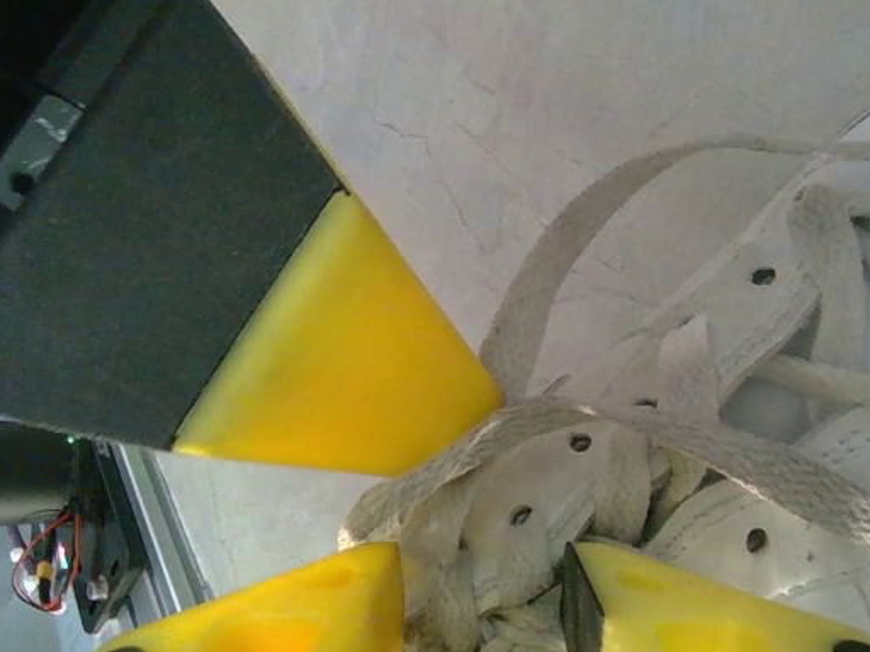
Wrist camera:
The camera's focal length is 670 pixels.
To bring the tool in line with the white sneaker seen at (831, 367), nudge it right.
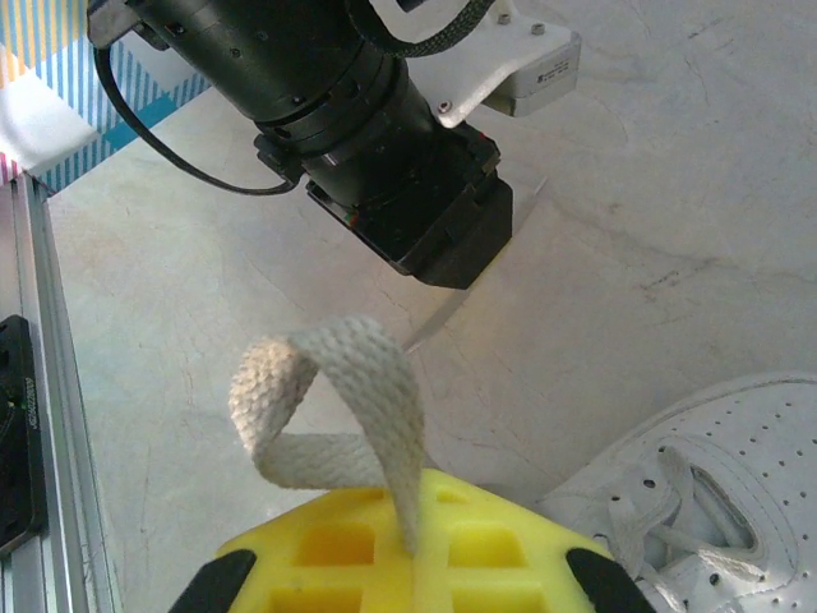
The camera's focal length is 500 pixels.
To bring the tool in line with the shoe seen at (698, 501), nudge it right.
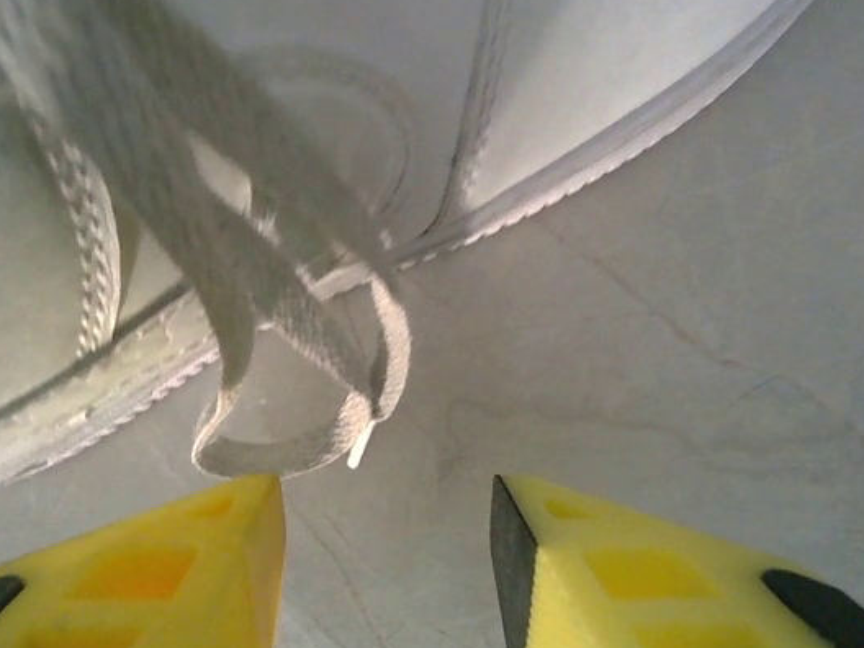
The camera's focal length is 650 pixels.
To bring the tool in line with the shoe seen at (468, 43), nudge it right.
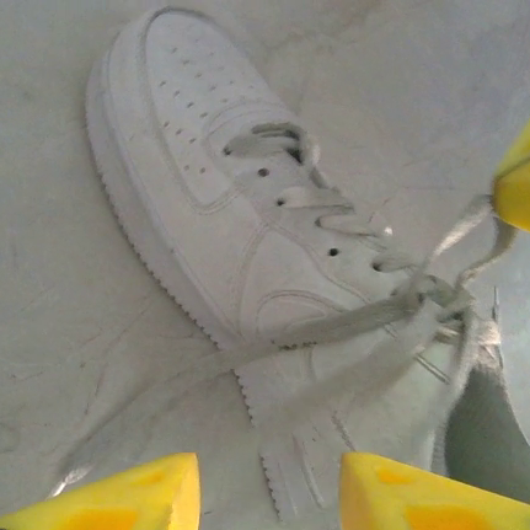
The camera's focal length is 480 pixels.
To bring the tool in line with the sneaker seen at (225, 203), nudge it left.
